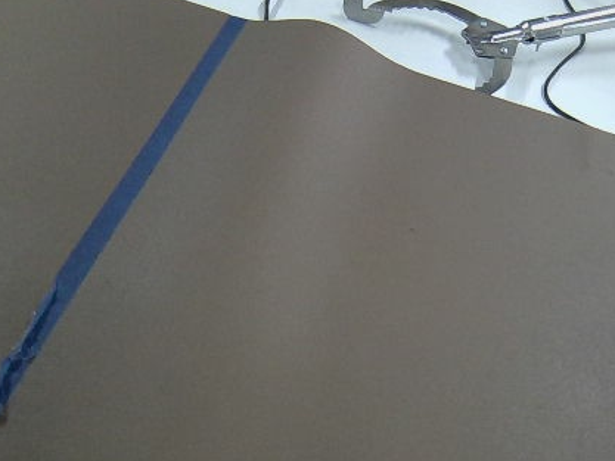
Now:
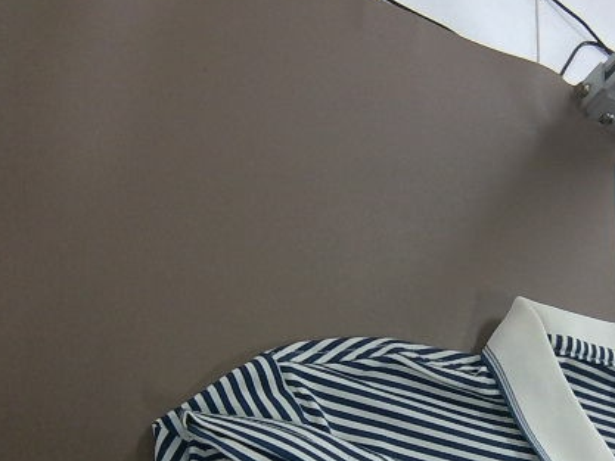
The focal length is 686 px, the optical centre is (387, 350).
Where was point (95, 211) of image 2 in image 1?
[286, 413]
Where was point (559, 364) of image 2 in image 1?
out of view
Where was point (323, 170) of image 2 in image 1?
[557, 342]
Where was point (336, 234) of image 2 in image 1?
[581, 427]
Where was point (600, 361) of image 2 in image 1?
out of view
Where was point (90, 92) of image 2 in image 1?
[286, 268]
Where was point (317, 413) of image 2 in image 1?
out of view
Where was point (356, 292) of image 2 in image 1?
out of view
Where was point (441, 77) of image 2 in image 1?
out of view
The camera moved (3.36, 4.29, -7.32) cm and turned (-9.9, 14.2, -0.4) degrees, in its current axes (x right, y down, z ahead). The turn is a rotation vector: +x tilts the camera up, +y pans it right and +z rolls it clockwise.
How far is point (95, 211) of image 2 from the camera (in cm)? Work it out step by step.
Match in image 1: (286, 413)
Lens distortion: small
Corrected for the turn = (286, 413) rotated by (9.9, -14.2, 0.4) degrees = (102, 292)
Parallax in y = 292 − 211 = 81 px
Pixels from centre = 292 − 350 = -58 px
Depth = (focal length × move down − pixels from centre × move ahead) / parallax = (686 × 4.29 − (-58) × (-7.32)) / 81 = (2942.94 − 424.56) / 81 = 2518.38 / 81 = 31.1 cm
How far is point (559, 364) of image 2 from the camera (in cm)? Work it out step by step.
Match in image 1: out of view, so can't triangulate
Depth ≈ 36.3 cm
